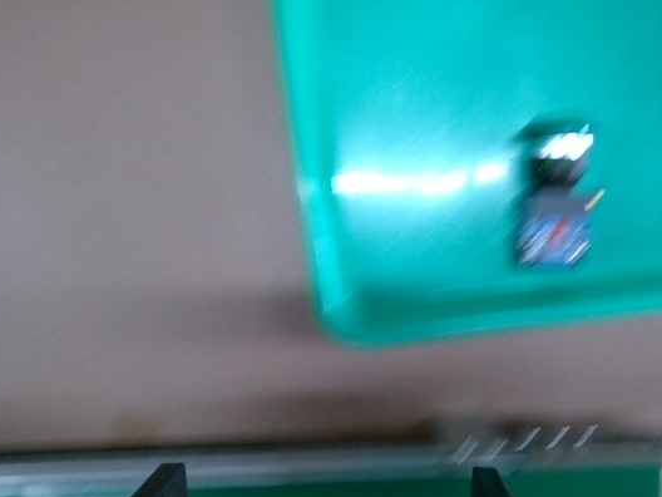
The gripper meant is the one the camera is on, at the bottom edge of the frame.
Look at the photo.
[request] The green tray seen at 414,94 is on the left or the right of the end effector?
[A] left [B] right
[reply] [B] right
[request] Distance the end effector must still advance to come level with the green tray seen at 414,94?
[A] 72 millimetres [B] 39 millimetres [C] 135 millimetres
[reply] [C] 135 millimetres
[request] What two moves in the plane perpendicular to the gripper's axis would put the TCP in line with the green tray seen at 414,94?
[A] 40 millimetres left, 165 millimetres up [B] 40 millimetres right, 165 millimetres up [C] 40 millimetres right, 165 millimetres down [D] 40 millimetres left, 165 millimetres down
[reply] [B] 40 millimetres right, 165 millimetres up
